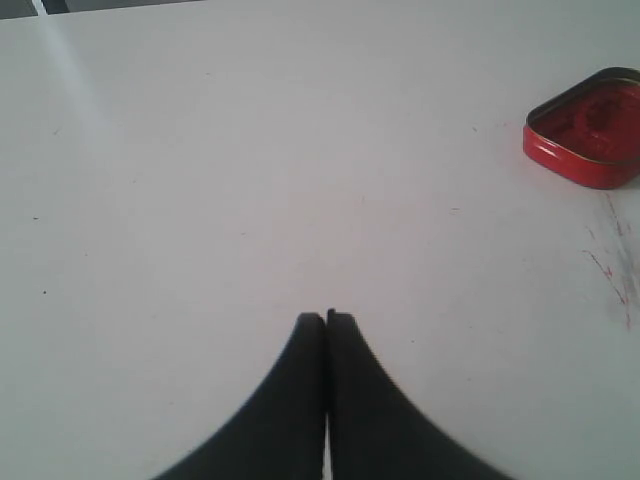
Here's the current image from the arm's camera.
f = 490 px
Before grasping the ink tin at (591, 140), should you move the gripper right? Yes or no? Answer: yes
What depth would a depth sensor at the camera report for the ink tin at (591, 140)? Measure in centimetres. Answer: 35.4 centimeters
